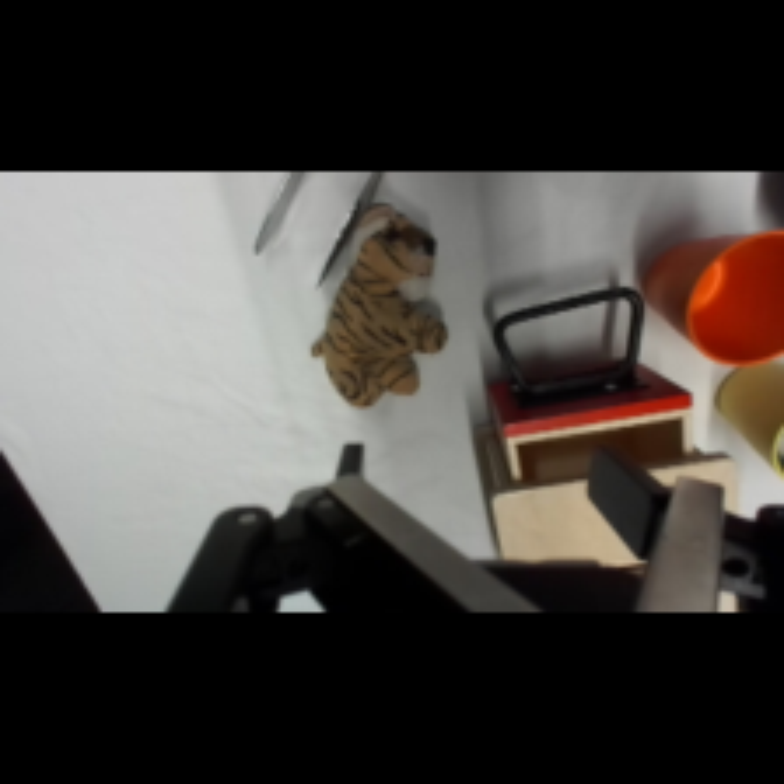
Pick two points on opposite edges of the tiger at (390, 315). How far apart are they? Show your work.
Actual size ≈ 12.6 cm
Edge pixels: (357, 403), (423, 230)
Apparent size = √((423 − 357)² + (403 − 230)²) = 185 px
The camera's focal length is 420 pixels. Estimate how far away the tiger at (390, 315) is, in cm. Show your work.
Depth = focal length × actual size / apparent size = 420 × 12.6 / 185 = 28.6 cm
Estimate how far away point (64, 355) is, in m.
0.386
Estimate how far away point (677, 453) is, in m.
0.284
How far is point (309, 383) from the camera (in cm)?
37.9
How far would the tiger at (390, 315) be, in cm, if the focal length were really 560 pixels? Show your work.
Depth = focal length × actual size / apparent size = 560 × 12.6 / 185 = 38.1 cm
